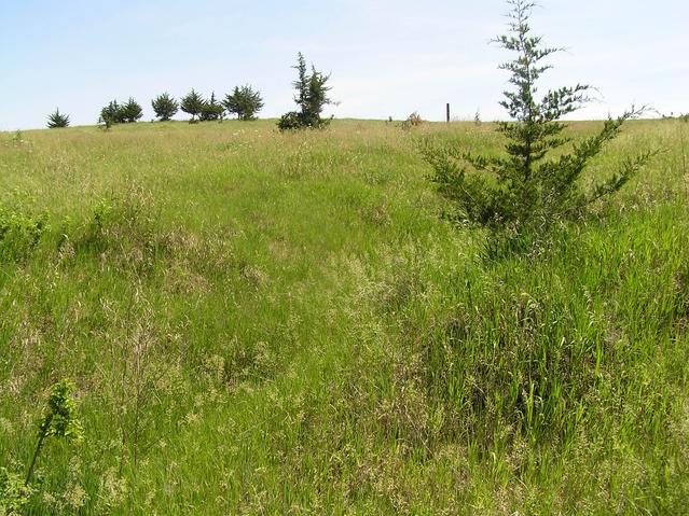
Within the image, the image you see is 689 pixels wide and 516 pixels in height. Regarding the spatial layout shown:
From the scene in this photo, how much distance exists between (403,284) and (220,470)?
2229mm

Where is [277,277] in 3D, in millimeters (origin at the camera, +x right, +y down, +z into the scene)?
(-787, 229, 5683)

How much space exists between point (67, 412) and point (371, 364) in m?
1.73

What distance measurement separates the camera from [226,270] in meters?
5.64

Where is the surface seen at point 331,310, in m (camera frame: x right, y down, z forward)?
(-0.12, 0.48, 4.35)

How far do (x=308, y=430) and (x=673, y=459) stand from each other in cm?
177

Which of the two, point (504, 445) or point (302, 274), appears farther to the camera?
point (302, 274)

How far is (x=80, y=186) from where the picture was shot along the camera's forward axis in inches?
302

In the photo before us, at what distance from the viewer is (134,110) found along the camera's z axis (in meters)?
44.2

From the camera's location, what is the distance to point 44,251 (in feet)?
17.6

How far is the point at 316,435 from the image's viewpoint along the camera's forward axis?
268cm

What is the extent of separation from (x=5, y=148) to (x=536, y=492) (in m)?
16.6

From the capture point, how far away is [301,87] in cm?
2164

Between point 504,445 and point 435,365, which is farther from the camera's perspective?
point 435,365

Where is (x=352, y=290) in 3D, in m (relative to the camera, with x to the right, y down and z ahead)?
(0.08, 0.33, 4.85)

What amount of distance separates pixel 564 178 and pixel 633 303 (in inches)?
83.8

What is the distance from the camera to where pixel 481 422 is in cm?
267

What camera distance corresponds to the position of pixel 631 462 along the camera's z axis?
2152mm

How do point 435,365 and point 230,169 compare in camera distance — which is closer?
point 435,365

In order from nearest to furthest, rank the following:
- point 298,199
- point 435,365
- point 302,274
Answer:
point 435,365 < point 302,274 < point 298,199

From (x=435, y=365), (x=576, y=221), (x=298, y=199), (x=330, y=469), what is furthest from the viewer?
(x=298, y=199)

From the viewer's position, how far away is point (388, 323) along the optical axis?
3.72 metres

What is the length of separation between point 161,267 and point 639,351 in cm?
463
